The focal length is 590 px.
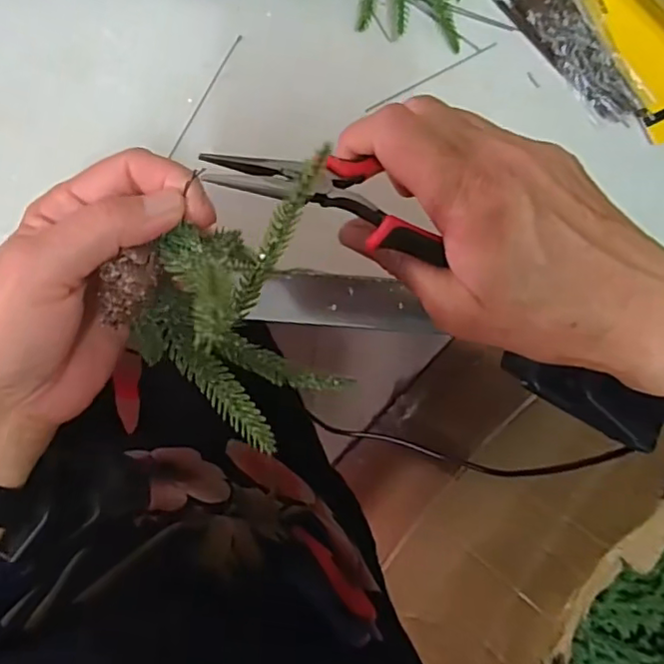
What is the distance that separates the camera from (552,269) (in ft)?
0.73

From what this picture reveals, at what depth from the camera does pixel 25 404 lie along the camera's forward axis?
0.22m

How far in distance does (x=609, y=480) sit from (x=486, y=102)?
58.5 cm

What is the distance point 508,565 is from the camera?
2.640ft

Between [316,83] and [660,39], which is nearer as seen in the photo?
[316,83]

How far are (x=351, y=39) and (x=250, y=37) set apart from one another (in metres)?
0.06

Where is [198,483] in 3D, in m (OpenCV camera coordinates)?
(-0.092, 0.098, 0.399)

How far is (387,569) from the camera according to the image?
860 millimetres

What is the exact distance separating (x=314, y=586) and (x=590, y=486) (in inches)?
22.55

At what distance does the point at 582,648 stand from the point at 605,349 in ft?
2.79

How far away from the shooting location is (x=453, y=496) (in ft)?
2.91

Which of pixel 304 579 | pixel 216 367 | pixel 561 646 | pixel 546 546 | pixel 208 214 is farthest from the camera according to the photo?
pixel 546 546

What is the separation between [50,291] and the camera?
197mm

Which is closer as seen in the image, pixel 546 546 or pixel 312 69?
pixel 312 69

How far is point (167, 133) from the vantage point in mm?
319

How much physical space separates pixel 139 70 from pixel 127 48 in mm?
15

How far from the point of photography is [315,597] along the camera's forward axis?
343 millimetres

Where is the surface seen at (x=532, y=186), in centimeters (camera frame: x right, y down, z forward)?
(7.2, -5.5, 22.3)

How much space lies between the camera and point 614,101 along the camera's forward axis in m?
0.39

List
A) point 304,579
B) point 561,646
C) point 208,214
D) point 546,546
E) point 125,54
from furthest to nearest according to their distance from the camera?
point 546,546
point 561,646
point 304,579
point 125,54
point 208,214

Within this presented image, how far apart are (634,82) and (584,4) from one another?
6.0 centimetres

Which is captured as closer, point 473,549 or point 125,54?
point 125,54

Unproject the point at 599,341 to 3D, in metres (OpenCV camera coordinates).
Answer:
(0.093, 0.001, 0.228)
